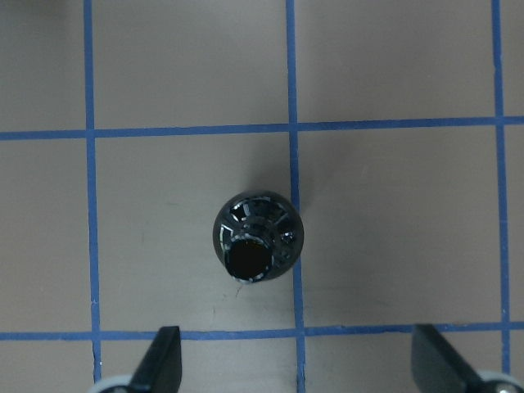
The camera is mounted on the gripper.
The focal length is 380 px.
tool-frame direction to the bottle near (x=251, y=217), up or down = up
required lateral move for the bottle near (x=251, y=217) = left
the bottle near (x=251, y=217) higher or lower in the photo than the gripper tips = higher
